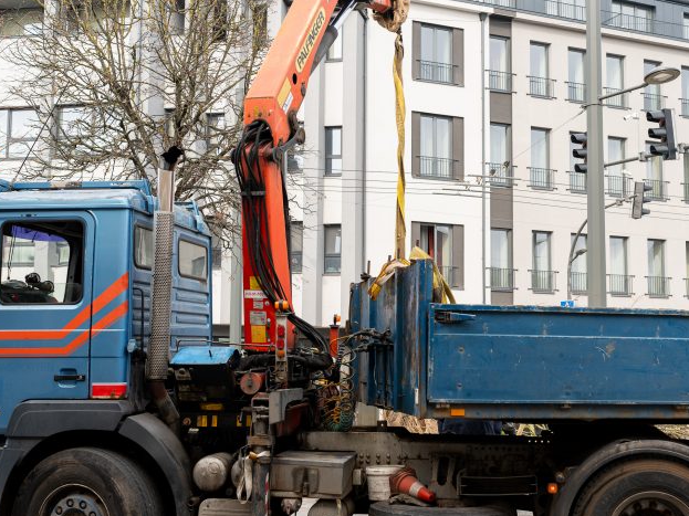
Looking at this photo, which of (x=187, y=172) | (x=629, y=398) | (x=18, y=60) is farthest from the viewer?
(x=18, y=60)

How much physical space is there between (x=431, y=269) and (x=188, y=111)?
13167 millimetres

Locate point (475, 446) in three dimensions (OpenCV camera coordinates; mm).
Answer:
(988, 1432, 7039)

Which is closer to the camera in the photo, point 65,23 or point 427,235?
point 65,23

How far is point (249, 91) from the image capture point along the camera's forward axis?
7795mm

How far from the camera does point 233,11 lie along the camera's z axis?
20.0 metres

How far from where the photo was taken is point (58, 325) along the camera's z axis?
7244 mm

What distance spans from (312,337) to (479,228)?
24.0m

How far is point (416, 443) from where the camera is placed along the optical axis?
7.10m

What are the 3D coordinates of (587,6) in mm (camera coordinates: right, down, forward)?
(3598, -3732, 13661)

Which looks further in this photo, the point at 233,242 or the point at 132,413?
the point at 233,242

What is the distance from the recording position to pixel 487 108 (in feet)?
104

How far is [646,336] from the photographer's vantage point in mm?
6459

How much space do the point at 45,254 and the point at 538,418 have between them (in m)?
3.94

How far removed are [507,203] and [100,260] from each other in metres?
26.0

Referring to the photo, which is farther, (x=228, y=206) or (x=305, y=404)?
(x=228, y=206)

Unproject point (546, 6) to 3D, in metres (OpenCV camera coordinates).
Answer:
(7.45, -9.29, 34.12)

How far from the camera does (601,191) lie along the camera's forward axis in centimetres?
1329

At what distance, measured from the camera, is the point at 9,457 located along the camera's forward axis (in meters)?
7.08

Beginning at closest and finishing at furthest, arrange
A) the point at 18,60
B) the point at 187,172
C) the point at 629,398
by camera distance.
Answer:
the point at 629,398 → the point at 187,172 → the point at 18,60

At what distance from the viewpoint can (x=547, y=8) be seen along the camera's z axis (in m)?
34.2

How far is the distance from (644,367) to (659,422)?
49 cm

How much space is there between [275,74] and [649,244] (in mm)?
29389
